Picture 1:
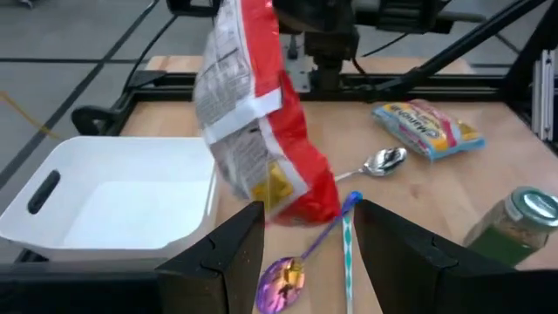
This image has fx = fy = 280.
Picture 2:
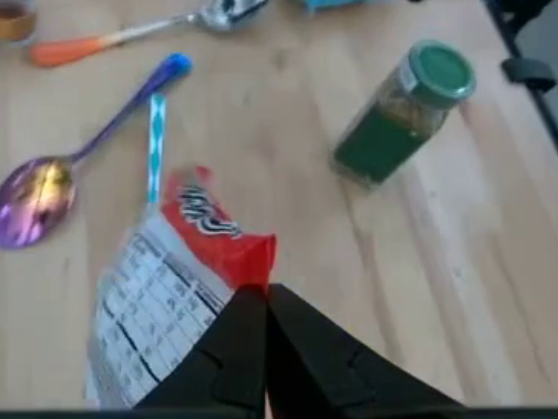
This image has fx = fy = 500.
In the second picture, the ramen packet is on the left.
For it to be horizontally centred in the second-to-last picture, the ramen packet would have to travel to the left.
